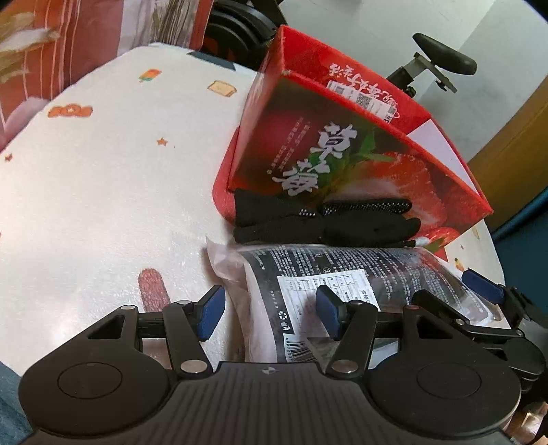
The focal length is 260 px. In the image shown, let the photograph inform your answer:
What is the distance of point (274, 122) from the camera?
179 millimetres

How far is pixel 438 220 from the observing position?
0.258 meters

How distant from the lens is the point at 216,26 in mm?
624

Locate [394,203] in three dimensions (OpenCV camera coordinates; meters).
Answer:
(0.126, -0.027, 0.234)

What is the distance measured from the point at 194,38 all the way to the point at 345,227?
0.658m

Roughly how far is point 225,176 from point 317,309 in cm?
16.9

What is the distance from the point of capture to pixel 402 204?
23.4cm

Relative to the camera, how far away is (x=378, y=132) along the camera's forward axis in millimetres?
177

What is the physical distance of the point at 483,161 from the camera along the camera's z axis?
21.27 inches

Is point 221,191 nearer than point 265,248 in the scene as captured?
No

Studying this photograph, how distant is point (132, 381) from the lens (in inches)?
1.94

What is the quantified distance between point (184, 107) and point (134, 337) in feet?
0.978

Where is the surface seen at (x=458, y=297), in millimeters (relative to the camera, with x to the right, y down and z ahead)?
(173, 61, 181)

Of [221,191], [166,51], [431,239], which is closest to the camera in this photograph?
[221,191]

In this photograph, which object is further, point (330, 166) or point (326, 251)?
point (330, 166)

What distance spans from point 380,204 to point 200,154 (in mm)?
191

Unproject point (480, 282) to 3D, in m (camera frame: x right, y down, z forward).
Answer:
(0.224, 0.056, 0.198)

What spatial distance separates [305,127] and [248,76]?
1.044ft

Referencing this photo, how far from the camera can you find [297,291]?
5.95 inches

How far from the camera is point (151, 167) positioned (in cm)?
22.2

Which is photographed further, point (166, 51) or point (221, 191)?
point (166, 51)

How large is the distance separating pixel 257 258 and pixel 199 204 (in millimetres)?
92

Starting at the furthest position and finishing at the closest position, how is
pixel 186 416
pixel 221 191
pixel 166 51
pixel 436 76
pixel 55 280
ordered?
pixel 436 76 → pixel 166 51 → pixel 221 191 → pixel 55 280 → pixel 186 416
